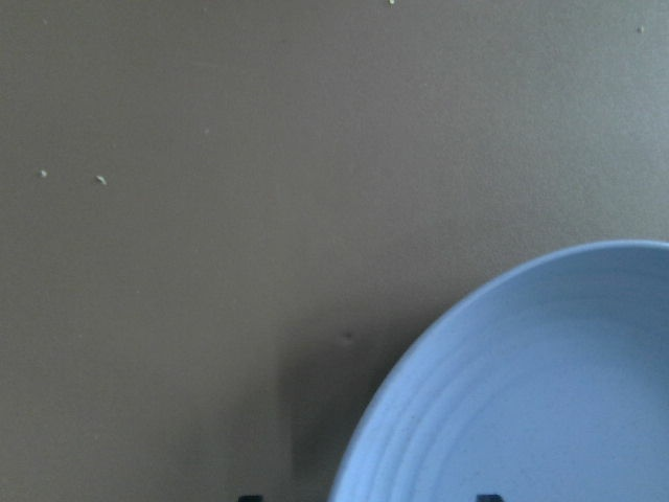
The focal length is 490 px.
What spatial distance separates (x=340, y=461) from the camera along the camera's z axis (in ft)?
0.57

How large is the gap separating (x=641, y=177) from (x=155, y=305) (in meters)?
0.20

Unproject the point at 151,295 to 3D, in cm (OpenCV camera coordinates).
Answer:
(-6.3, 1.4, 16.6)

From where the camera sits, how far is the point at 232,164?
0.567 feet

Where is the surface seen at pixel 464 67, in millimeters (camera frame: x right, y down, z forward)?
(51, -73, 191)

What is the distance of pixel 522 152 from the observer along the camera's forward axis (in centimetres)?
19.4

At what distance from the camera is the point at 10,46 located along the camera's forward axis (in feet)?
0.53

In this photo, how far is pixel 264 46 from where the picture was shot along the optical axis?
17.6 centimetres

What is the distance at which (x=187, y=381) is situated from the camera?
6.59 inches

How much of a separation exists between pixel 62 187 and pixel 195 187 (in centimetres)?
4.3

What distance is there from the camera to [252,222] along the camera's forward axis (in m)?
0.17

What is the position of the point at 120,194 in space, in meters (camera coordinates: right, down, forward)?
(-0.073, -0.020, 0.165)

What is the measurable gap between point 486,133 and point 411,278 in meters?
0.07

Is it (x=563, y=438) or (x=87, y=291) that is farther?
(x=563, y=438)

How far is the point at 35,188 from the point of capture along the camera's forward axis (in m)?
0.16

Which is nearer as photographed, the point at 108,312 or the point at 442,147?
the point at 108,312

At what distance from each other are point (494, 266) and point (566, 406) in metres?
0.06

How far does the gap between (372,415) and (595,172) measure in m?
0.14

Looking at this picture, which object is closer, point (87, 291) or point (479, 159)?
point (87, 291)

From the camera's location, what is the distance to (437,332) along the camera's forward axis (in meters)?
0.16

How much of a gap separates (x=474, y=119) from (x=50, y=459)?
0.19 m
